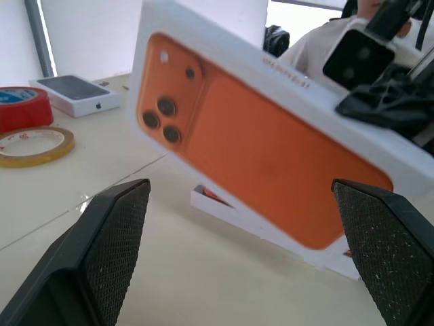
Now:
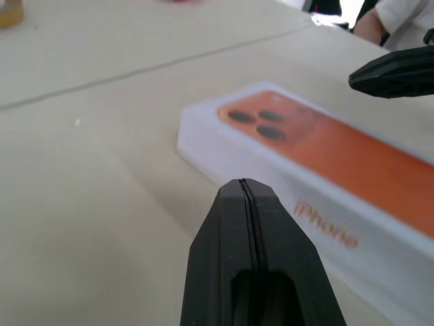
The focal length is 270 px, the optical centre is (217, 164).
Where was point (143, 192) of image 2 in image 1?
[180, 222]
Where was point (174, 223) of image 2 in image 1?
[199, 233]
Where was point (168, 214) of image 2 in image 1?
[195, 230]
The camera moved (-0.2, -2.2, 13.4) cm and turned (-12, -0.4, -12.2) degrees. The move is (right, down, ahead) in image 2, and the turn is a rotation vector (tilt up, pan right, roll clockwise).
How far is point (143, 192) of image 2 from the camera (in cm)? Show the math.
Same point in image 1: (180, 222)
Lens distortion: small
Without the rotation = (180, 222) rotated by (12, 0.4, 12.2) degrees = (177, 156)
Shift in y = 156 - 192 = -36 px
Pixels from centre = 156 - 164 = -8 px
Depth = (focal length * move down - pixels from centre * move ahead) / shift = (270 * (-2.2) - (-8) * 13.4) / (-36) = (-594 - (-107.2)) / (-36) = -486.8 / (-36) = 13.5 cm
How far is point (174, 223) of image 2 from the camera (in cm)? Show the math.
Same point in image 1: (199, 233)
Lens distortion: small
Without the rotation = (199, 233) rotated by (12, 0.4, 12.2) degrees = (194, 170)
Shift in y = 170 - 223 = -53 px
Pixels from centre = 170 - 164 = 6 px
Depth = (focal length * move down - pixels from centre * move ahead) / shift = (270 * (-2.2) - 6 * 13.4) / (-53) = (-594 - 80.4) / (-53) = -674.4 / (-53) = 12.7 cm
